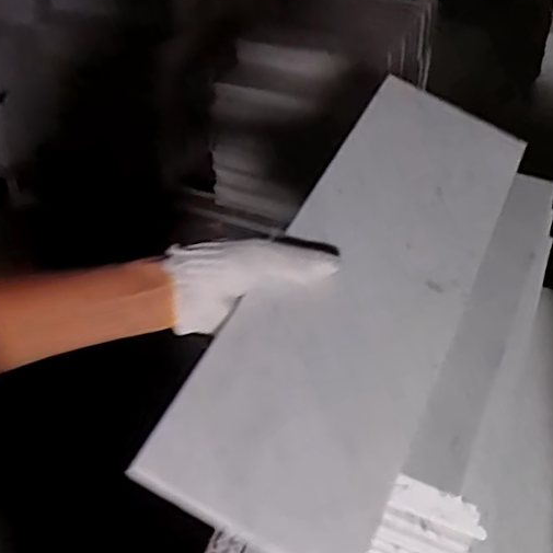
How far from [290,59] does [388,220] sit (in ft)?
5.63

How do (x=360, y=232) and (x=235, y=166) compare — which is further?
(x=235, y=166)

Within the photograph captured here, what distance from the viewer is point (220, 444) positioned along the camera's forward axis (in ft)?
1.37

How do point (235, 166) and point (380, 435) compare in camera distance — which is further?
point (235, 166)

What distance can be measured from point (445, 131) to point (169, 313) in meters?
0.31

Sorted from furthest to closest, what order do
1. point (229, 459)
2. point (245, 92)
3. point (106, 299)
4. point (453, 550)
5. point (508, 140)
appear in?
point (245, 92) > point (508, 140) > point (453, 550) > point (106, 299) > point (229, 459)

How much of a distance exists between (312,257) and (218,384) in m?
0.12

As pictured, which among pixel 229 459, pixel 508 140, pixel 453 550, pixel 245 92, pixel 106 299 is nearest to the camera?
pixel 229 459

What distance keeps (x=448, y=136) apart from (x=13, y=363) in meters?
0.42

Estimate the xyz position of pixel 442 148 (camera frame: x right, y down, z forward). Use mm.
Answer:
(152, -117, 592)

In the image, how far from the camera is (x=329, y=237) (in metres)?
0.52

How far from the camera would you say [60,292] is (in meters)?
0.45

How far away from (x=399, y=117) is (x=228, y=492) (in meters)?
0.37

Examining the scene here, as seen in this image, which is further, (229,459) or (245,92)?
(245,92)

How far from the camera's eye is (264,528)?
39.9 centimetres

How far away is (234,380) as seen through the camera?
44.0 cm

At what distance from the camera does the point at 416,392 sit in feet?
1.56

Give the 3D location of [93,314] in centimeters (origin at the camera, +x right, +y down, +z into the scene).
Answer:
(-12.7, 2.7, 45.6)

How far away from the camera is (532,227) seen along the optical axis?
0.69 metres

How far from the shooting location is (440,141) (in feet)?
1.95

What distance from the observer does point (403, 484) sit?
0.49m

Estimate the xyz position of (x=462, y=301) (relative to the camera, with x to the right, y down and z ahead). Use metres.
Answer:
(0.153, 0.021, 0.530)

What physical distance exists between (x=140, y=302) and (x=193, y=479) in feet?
0.43
